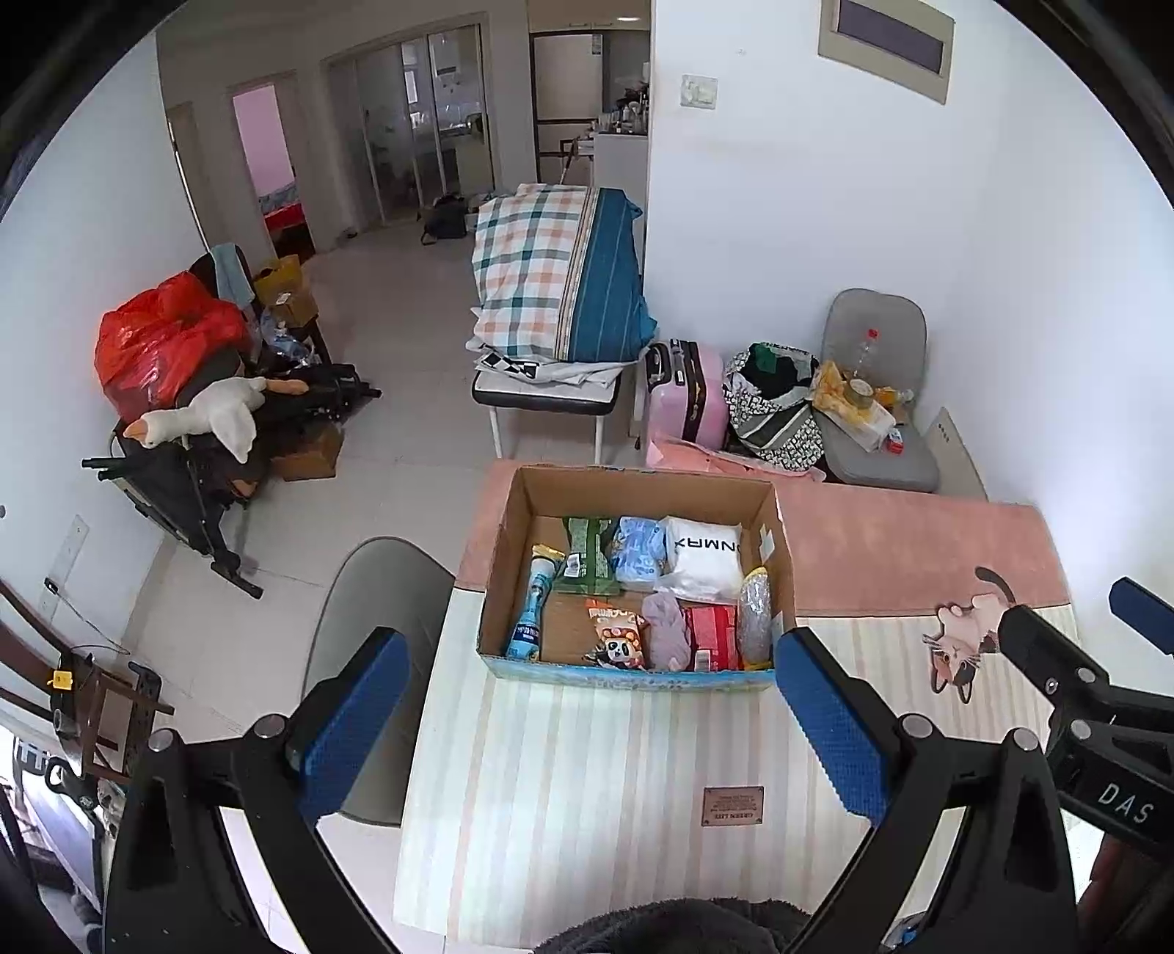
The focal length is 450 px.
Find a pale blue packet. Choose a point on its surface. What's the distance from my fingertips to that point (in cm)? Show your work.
Where the fingertips would meet: pixel (587, 615), depth ≈ 13.1 cm
Pale blue packet: pixel (639, 551), depth ≈ 57.3 cm
Forward = object depth − fingertip depth = 57.3 − 13.1 = 44.2 cm
Right of the fingertips ≈ 6.5 cm
Down from the fingertips ≈ 3.4 cm
Distance = √(forward² + right² + down²) = √(44.2² + 6.5² + 3.4²) = 44.8 cm
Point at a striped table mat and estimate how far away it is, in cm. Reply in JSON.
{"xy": [588, 771], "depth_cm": 44.4}
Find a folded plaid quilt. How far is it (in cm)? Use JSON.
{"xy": [558, 271], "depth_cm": 113.8}
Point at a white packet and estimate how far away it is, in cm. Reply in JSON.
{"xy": [709, 555], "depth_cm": 53.4}
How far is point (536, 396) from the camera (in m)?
1.253
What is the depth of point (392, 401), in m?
1.915
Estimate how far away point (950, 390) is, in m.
1.002
